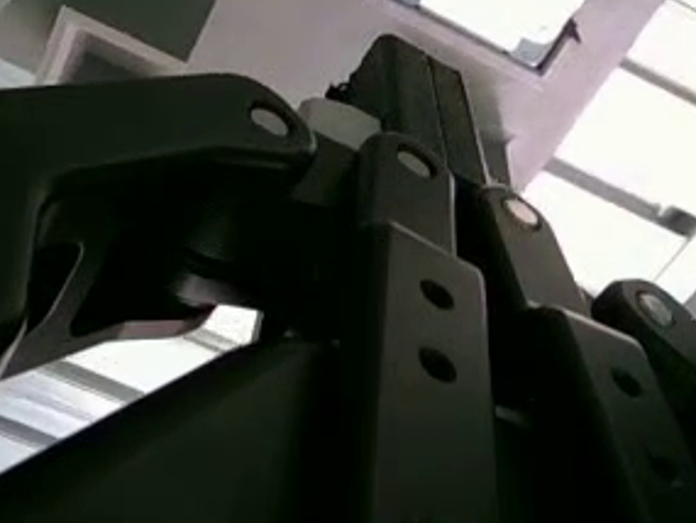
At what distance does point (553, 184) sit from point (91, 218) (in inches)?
8.73

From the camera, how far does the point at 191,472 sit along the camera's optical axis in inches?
2.92

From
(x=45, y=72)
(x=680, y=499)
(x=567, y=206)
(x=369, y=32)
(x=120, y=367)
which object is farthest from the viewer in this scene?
(x=120, y=367)

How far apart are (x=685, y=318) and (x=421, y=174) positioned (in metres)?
0.039

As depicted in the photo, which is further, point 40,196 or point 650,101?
point 650,101

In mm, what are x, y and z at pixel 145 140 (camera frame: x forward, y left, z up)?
(102, 21, 13)

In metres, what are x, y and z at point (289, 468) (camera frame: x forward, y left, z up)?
(0.079, 0.005, -0.016)

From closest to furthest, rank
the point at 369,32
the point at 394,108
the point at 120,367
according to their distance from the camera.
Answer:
the point at 394,108 → the point at 369,32 → the point at 120,367

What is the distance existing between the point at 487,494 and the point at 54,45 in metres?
0.187

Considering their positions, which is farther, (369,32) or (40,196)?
(369,32)

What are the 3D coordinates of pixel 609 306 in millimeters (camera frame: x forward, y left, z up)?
(124, -33, -6)

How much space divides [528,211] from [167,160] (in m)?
0.054

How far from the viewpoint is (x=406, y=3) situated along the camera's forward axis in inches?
9.76

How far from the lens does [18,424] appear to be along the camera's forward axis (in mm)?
378

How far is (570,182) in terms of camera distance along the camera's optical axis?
301mm

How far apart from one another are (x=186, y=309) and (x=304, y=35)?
0.554 ft

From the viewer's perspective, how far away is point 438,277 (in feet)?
0.328

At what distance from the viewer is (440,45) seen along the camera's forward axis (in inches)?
10.55

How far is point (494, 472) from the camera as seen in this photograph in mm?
79

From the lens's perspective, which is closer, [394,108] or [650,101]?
[394,108]

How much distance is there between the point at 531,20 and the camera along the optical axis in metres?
0.245

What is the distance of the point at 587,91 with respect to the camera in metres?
0.274

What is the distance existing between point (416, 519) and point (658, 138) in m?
0.242
